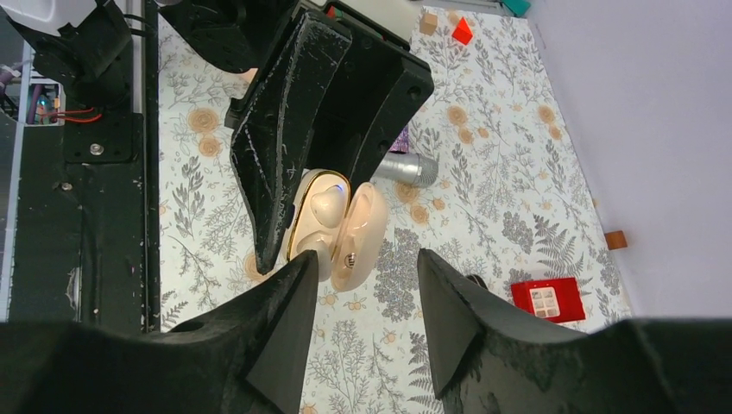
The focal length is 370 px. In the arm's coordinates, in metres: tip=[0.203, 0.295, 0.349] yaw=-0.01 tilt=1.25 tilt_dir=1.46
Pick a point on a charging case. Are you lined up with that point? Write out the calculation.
Charging case: pixel (339, 223)
Where the gripper would land if lowered straight down: (352, 269)
Error right in the picture ≈ -0.007 m
Error up in the picture ≈ 0.020 m
Picture right, in the arm's axes = (cos(yaw), sin(yaw)) = (cos(-0.01), sin(-0.01)) = (1.000, -0.010)
Picture up, in the arm's axes = (-sin(yaw), cos(yaw)) = (0.010, 1.000)
Move = error right × picture right + error up × picture up = -0.007 × (1.000, -0.010) + 0.020 × (0.010, 1.000) = (-0.007, 0.020) m
Goal = tip + move = (0.203, 0.295) + (-0.007, 0.020) = (0.196, 0.315) m
Length of the move = √((-0.007)² + 0.020²) = 0.021 m
Lined up (within 0.02 m)? 0.021 ≥ 0.02, so no
